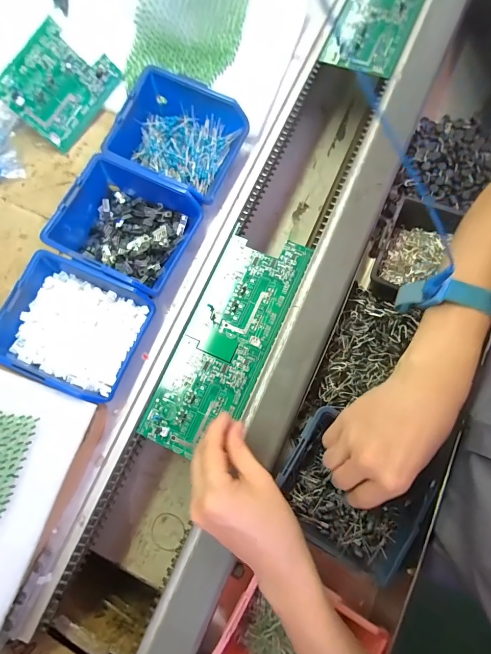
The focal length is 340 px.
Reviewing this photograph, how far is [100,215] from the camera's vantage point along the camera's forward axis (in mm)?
391

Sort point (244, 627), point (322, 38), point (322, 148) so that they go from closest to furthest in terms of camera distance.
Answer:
point (244, 627), point (322, 38), point (322, 148)

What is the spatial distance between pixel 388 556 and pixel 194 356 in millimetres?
277

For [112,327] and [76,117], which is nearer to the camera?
[112,327]

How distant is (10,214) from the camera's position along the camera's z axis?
409 mm

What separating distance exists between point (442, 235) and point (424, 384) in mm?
229

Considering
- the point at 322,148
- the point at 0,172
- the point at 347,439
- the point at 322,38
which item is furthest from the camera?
the point at 322,148

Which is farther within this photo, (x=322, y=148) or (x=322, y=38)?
(x=322, y=148)

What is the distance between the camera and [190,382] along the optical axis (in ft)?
1.199

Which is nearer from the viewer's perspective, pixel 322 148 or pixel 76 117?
pixel 76 117

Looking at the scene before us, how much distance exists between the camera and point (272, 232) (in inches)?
20.79

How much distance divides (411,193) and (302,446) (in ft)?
1.123

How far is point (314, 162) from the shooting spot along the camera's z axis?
21.30 inches

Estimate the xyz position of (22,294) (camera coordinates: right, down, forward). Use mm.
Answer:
(-226, -33, 335)

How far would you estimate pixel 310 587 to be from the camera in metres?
0.234

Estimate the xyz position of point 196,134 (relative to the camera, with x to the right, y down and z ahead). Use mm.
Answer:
(-58, -225, 402)

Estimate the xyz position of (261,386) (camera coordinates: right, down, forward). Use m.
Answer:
(0.016, 0.063, 0.354)

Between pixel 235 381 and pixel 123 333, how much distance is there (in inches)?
5.07

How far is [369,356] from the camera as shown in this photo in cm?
39.3

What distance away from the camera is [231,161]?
40.9 cm

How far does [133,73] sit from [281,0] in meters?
0.211

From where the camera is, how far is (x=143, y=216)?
15.35 inches

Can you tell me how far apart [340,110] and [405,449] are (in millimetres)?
551
